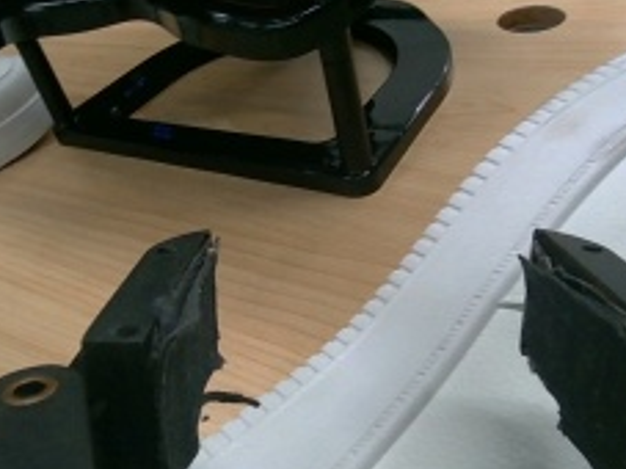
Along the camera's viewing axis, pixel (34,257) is 0.349 meters out.
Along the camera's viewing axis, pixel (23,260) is 0.349 meters out.
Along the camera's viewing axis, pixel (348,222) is 0.316 meters out.
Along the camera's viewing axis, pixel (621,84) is 0.162 meters out.
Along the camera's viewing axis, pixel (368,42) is 0.477 meters out.
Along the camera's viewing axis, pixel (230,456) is 0.130 meters out.
